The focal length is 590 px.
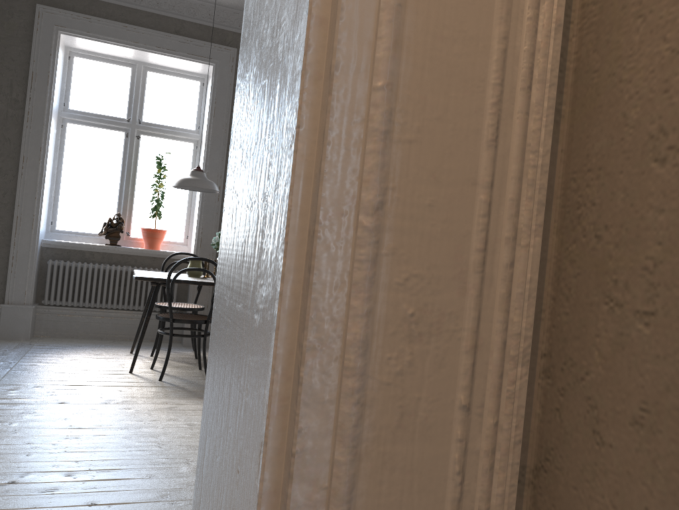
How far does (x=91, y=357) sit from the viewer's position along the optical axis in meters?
4.79

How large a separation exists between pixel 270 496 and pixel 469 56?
37 cm

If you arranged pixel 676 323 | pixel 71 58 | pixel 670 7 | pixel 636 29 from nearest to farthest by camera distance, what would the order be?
pixel 676 323 < pixel 670 7 < pixel 636 29 < pixel 71 58

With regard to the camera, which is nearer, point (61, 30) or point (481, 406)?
point (481, 406)

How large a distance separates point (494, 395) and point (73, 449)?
9.21 feet

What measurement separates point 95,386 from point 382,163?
403cm

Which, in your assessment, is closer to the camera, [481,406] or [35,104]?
[481,406]

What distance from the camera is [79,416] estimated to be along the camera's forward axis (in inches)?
128

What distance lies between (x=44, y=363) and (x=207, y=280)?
134cm

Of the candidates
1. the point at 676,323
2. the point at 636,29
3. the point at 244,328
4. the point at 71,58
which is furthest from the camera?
the point at 71,58

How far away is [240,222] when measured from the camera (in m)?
0.64

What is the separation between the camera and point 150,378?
4.27m

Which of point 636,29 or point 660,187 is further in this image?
point 636,29

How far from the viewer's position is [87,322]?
562 cm

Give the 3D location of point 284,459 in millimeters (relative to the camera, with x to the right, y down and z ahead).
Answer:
(-61, 155, 447)

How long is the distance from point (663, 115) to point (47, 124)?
5805mm

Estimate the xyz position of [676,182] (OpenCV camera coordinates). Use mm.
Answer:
(225, -52, 424)

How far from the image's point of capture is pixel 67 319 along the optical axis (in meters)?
5.56

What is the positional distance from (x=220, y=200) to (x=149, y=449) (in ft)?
11.0

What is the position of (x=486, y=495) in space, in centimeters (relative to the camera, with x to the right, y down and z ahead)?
(10, 20, 48)

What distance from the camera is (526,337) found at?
486mm

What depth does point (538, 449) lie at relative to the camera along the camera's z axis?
534mm

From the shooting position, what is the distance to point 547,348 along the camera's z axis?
536mm
